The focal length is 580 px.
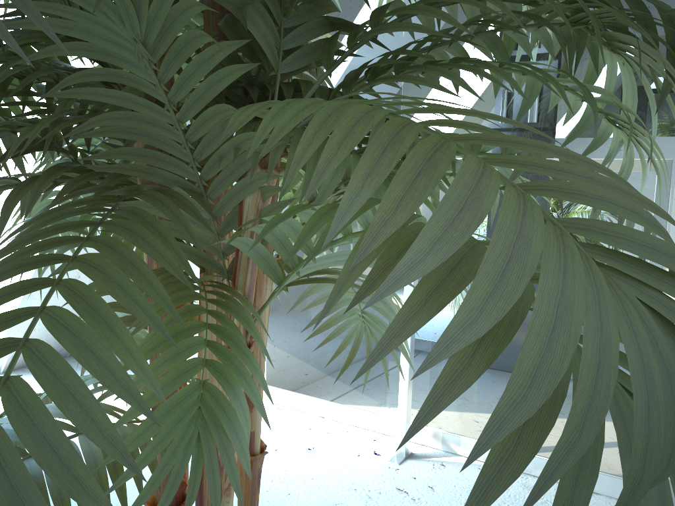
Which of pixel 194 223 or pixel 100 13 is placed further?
pixel 194 223

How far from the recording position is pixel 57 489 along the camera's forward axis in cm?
45

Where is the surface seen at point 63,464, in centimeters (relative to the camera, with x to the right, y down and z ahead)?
(-13, 10, 28)

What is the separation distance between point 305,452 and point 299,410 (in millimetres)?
321

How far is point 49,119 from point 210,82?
0.46 ft

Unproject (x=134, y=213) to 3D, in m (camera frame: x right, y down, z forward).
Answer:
(-0.16, -0.03, 0.45)

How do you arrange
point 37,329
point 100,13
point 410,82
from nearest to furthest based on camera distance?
1. point 100,13
2. point 410,82
3. point 37,329

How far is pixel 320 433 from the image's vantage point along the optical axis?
1.85 meters

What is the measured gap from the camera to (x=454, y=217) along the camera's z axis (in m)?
0.20

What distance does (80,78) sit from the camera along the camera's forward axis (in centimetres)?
40

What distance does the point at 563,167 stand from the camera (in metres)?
0.24

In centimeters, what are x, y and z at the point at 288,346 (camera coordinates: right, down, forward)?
(-17, 33, 204)

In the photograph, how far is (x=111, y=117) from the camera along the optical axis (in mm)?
433

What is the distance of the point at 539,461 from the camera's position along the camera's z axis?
160cm

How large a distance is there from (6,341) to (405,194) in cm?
26

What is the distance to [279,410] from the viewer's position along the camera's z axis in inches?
79.9

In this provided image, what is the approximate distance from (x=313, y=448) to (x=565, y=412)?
721 millimetres

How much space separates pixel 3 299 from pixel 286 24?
310 millimetres

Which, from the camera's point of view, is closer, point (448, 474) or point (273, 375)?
point (448, 474)

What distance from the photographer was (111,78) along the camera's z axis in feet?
1.37

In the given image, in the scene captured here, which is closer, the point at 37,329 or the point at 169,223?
the point at 169,223

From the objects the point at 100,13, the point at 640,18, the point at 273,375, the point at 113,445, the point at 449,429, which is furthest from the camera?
the point at 273,375

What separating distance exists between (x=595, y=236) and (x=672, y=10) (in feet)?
1.31
